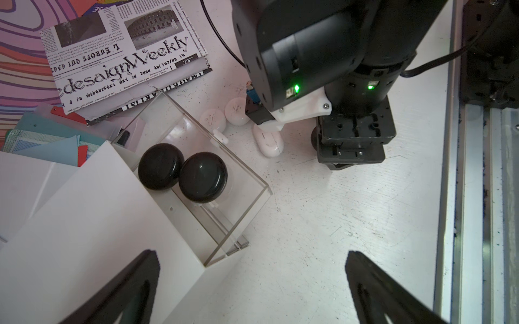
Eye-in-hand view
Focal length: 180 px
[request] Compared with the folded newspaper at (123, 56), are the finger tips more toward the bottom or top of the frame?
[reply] bottom
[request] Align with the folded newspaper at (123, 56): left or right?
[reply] left
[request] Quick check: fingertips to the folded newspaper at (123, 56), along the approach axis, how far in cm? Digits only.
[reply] 30.8
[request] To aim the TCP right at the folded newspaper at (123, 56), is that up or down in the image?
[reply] up
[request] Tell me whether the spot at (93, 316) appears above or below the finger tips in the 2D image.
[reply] below
